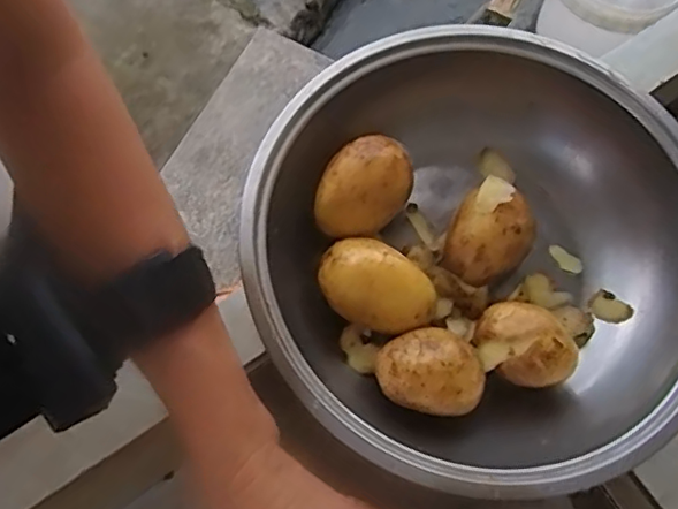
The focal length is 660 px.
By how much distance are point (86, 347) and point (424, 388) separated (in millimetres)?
178

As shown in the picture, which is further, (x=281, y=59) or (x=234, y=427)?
(x=281, y=59)

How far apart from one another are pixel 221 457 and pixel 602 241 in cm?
28.1

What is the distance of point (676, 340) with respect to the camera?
0.394 meters

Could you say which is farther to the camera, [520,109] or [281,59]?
[281,59]

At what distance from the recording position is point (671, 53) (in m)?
0.497

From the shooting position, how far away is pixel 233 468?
12.00 inches

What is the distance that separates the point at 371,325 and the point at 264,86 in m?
1.077

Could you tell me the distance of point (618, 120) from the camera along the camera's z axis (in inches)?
16.23

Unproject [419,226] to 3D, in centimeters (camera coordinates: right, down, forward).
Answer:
(5.4, -1.9, 44.4)

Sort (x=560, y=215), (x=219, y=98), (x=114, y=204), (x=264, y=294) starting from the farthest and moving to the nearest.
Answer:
(x=219, y=98) → (x=560, y=215) → (x=264, y=294) → (x=114, y=204)

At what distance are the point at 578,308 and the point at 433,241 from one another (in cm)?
10.2

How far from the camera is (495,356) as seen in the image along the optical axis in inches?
14.92

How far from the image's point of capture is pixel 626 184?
41.7 centimetres

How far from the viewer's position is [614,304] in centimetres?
42.1

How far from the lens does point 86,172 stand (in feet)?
1.004

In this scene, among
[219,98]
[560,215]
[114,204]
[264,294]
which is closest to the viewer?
[114,204]

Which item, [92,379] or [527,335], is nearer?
[92,379]

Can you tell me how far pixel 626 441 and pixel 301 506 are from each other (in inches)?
6.83

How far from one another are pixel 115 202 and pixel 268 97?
3.638 ft

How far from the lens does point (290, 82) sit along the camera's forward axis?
1389 millimetres

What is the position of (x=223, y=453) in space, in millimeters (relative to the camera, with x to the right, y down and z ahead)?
(-54, 93, 307)

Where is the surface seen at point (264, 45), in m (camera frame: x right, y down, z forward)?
(-0.161, -0.449, 1.412)
